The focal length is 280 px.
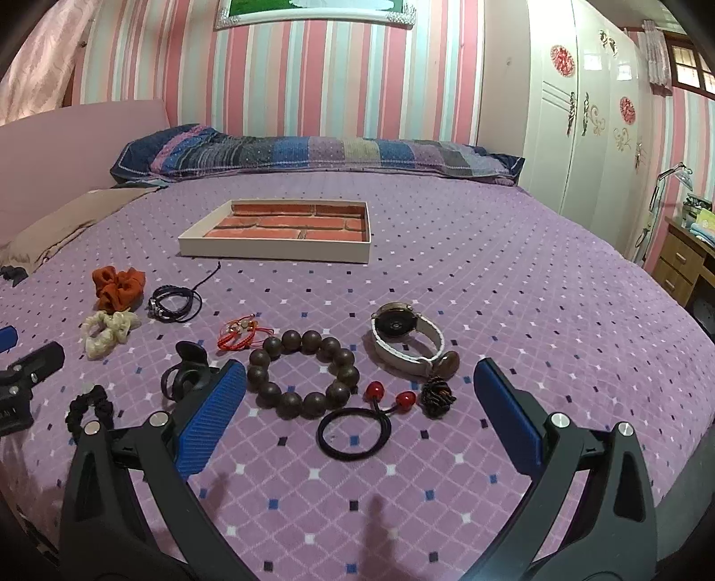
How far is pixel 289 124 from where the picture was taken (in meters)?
1.595

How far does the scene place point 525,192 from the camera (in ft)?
4.048

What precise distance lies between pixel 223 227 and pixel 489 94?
1905 millimetres

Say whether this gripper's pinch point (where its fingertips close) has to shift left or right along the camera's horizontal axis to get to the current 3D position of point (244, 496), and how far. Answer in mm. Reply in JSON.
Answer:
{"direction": "left", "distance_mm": 79}

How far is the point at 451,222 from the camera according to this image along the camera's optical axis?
64.2 centimetres

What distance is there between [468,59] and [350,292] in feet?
6.818

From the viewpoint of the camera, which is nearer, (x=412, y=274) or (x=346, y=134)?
(x=412, y=274)

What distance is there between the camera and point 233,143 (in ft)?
4.016

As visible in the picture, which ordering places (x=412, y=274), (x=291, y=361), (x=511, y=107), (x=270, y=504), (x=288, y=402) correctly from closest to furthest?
1. (x=270, y=504)
2. (x=288, y=402)
3. (x=291, y=361)
4. (x=412, y=274)
5. (x=511, y=107)

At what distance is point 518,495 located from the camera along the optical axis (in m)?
0.137

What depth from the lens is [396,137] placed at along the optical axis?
66.79 inches

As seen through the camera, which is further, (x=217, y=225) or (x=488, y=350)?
(x=217, y=225)

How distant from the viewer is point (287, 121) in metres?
1.583

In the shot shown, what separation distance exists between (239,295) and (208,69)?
6.574ft

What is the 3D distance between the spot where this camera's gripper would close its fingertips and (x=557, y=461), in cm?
9.8

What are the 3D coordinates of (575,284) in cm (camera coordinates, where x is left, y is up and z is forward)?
(-41.9, 0.1, 40.7)

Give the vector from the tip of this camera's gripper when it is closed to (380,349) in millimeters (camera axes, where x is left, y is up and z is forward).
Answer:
(-21, -23, 119)

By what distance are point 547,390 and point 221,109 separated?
2142 millimetres

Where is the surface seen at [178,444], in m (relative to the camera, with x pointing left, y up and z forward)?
(0.051, -0.046, 0.057)

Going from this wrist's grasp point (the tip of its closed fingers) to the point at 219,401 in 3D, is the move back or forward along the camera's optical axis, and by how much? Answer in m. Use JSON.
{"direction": "back", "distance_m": 0.044}

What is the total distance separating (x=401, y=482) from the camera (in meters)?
0.156

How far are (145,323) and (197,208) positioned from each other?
53.0cm

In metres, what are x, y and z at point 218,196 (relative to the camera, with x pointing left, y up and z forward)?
(0.446, 0.285, 0.781)

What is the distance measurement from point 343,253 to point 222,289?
187 millimetres

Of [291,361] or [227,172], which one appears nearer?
[291,361]

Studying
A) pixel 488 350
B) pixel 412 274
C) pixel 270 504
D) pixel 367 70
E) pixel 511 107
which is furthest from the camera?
pixel 367 70

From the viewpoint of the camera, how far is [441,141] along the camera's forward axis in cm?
157.3
